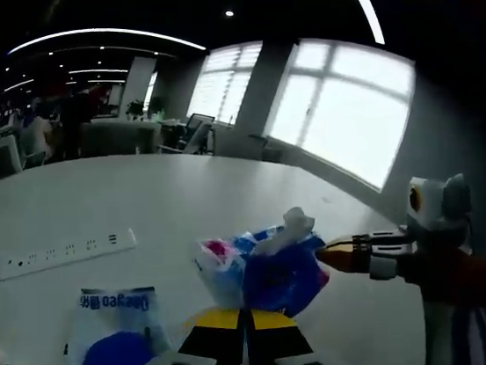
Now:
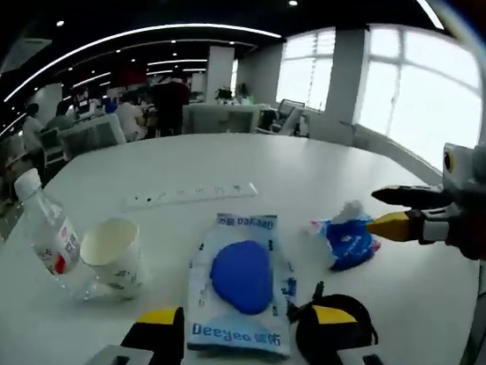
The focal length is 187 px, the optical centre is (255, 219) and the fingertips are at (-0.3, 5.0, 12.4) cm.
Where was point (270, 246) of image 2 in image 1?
[148, 336]
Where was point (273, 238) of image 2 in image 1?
[152, 323]
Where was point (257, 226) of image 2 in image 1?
[127, 307]
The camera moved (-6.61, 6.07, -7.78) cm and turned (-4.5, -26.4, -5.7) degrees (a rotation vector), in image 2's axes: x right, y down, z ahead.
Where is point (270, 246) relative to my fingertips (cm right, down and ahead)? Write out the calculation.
Match in image 1: (148, 336)
Lens distortion: too large to triangulate
Estimated depth ≈ 25.9 cm
Right of the camera = (x - centre x) × depth / focal length = (270 - 255) × 25.9 / 187 = 2.1 cm
Down from the camera = (y - centre y) × depth / focal length = (246 - 219) × 25.9 / 187 = 3.7 cm
Offset = (right, down, depth) - fingertips = (2.1, 3.7, 25.9) - (-0.3, 5.0, 12.4) = (2.4, -1.3, 13.5) cm
If I closed now, would that point be between the fingertips? no
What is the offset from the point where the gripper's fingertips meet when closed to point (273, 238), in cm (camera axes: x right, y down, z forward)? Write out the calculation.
Match in image 1: (152, 323)
Lens distortion: too large to triangulate
Estimated depth ≈ 27.2 cm
Right of the camera = (x - centre x) × depth / focal length = (273 - 255) × 27.2 / 187 = 2.6 cm
Down from the camera = (y - centre y) × depth / focal length = (238 - 219) × 27.2 / 187 = 2.8 cm
Offset = (right, down, depth) - fingertips = (2.6, 2.8, 27.2) - (-0.3, 5.0, 12.4) = (2.9, -2.2, 14.8) cm
If I closed now, would that point be between the fingertips? no
